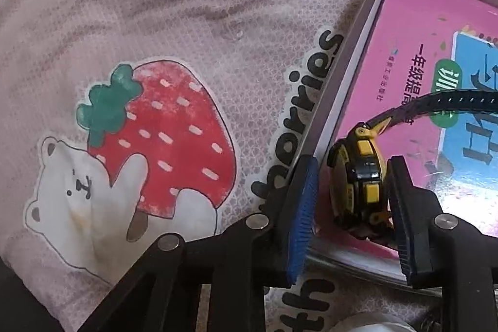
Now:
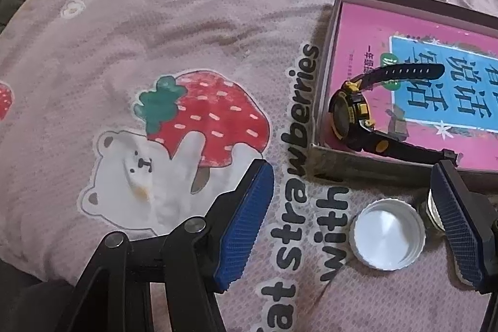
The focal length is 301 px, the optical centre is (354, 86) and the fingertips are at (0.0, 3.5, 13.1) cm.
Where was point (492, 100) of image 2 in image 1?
out of view
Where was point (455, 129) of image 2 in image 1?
out of view
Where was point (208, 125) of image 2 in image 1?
[156, 150]
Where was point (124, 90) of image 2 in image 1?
[73, 82]
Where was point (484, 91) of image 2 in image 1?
out of view
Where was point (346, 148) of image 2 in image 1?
[341, 233]
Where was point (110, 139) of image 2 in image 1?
[52, 146]
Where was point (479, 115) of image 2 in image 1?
out of view
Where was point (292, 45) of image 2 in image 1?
[305, 29]
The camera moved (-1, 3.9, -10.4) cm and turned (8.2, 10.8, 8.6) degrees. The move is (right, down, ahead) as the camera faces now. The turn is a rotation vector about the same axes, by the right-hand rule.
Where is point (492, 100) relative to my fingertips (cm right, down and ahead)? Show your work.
Match in image 1: out of view, so can't triangulate
Estimated depth: about 29.5 cm
Right of the camera: about 14.6 cm
Down from the camera: about 1.5 cm
Offset = (right, down, depth) - fingertips = (14.6, 1.5, 29.5) - (0.0, 3.5, 13.1) = (14.6, -2.0, 16.4) cm
Between the fingers? no
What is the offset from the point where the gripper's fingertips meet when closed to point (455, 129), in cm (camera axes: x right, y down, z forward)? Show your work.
Match in image 1: out of view, so can't triangulate
Estimated depth: about 25.9 cm
Right of the camera: about 9.1 cm
Down from the camera: about 3.9 cm
Offset = (right, down, depth) - fingertips = (9.1, 3.9, 25.9) - (0.0, 3.5, 13.1) = (9.1, 0.4, 12.8) cm
Between the fingers? no
